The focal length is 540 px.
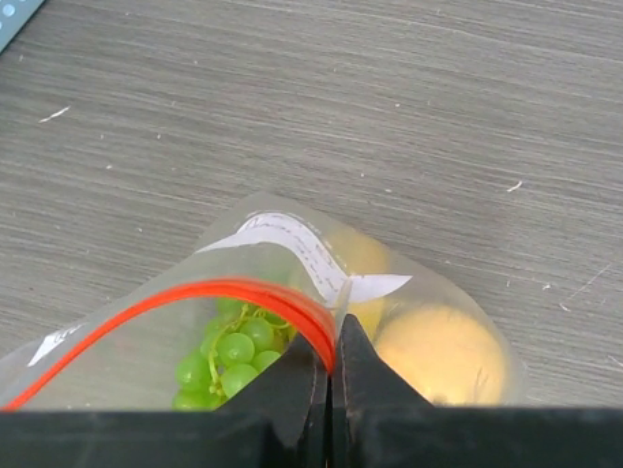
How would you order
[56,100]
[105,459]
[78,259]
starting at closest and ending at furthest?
[105,459] < [78,259] < [56,100]

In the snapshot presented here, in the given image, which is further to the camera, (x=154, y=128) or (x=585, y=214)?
(x=154, y=128)

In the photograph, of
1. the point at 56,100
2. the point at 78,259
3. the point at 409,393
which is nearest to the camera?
the point at 409,393

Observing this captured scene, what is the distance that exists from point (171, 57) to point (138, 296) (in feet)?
0.593

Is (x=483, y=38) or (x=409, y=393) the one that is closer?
(x=409, y=393)

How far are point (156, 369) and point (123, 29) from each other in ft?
0.847

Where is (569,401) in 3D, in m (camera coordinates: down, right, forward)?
(0.110, 0.170, 0.337)

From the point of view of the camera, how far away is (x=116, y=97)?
41.3 centimetres

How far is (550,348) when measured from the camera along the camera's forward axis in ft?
1.133

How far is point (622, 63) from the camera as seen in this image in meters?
0.380

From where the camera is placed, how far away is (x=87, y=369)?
0.374 metres

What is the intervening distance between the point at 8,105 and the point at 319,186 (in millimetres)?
246

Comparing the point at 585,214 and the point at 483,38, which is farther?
the point at 483,38

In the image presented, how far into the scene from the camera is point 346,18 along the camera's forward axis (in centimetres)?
40.8

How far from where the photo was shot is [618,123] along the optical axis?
1.217 feet

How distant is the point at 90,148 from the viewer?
16.01 inches

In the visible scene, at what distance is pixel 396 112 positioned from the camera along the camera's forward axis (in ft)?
1.276

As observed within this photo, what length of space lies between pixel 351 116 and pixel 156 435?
373mm

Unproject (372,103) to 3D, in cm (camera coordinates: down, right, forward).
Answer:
(-9.5, 4.5, 39.2)

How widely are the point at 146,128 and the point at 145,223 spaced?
7.1cm

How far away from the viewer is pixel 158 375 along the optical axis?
1.208 ft

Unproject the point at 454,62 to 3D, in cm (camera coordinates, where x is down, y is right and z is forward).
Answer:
(-12.6, 10.5, 39.2)

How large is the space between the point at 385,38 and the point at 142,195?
212 millimetres
